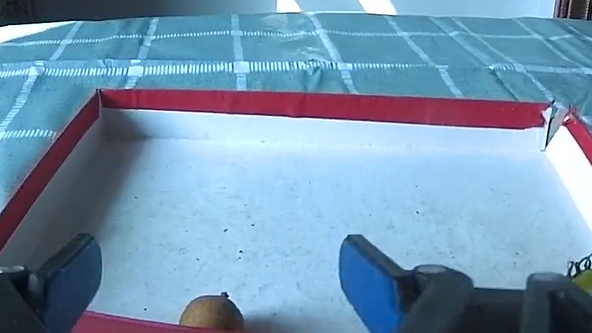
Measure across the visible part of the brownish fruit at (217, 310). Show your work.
Real size ≈ 2.1 cm
Opposite edges: (184, 308), (240, 312)
Size in pixels = √((240 − 184)² + (312 − 308)²) = 56 px
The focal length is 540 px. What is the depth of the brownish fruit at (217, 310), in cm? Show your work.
Depth = focal length × real size / size in pixels = 540 × 2.1 / 56 = 20.2 cm
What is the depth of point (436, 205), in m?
0.279
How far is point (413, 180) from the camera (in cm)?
30.1
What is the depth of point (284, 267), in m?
0.244
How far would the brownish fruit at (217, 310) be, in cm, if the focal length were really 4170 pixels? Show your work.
Depth = focal length × real size / size in pixels = 4170 × 2.1 / 56 = 156.4 cm
